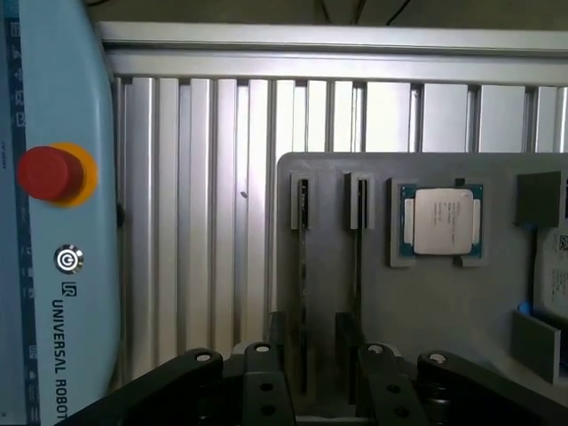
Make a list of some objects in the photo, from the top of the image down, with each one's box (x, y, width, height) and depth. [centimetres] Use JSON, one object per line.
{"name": "gray plastic tray", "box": [277, 154, 291, 251], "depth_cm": 23.8}
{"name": "computer processor chip", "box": [413, 188, 63, 68], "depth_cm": 22.3}

